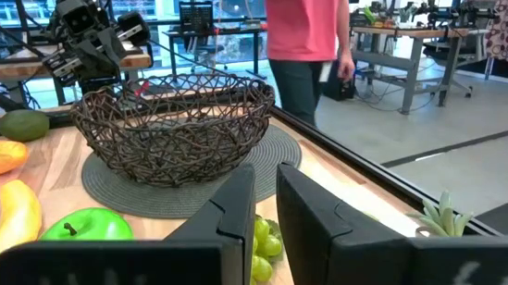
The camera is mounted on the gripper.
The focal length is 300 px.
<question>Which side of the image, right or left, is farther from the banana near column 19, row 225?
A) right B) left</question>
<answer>A</answer>
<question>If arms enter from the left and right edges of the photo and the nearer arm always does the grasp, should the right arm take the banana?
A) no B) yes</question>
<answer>A</answer>
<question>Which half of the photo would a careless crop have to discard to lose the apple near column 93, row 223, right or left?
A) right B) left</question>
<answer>B</answer>
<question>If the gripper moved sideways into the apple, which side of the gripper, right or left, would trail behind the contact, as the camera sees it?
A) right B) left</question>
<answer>A</answer>
